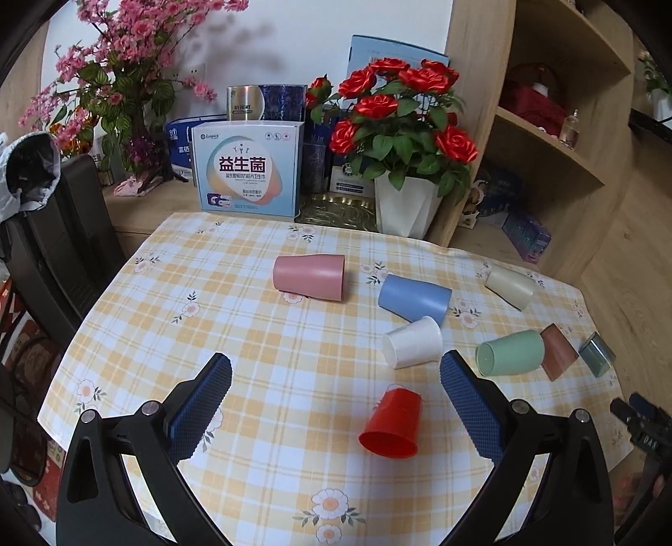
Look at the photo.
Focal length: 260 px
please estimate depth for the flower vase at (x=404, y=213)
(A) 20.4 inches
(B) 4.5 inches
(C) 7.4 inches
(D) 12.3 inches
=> A
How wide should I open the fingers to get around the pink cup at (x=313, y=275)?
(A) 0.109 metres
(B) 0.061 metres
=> B
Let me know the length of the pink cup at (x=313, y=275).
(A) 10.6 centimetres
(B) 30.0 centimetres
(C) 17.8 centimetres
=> A
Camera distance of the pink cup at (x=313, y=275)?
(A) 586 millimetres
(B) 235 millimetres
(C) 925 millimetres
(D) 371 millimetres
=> D
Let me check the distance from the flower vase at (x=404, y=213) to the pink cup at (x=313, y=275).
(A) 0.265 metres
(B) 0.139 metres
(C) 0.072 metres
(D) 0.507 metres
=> A
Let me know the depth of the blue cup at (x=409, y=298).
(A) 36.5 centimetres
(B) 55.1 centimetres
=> A
